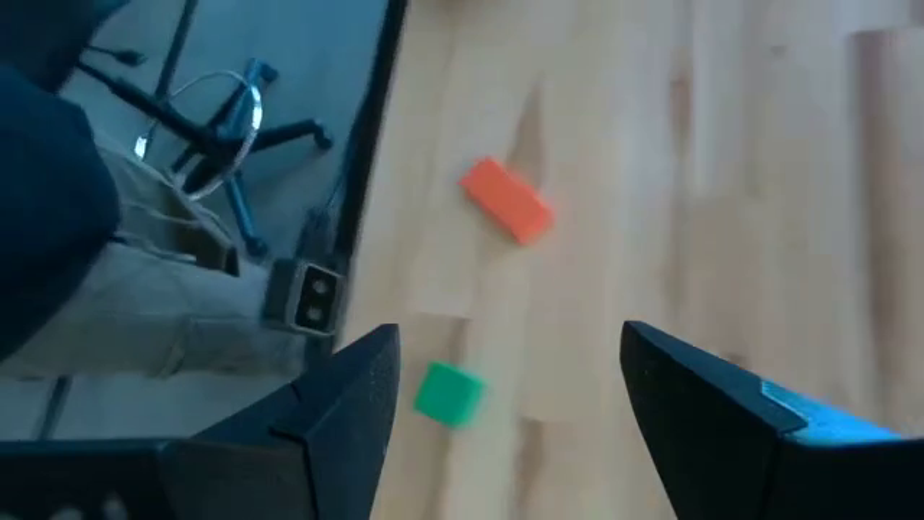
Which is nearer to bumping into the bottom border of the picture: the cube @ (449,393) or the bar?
the cube
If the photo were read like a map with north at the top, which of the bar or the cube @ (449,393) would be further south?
the cube
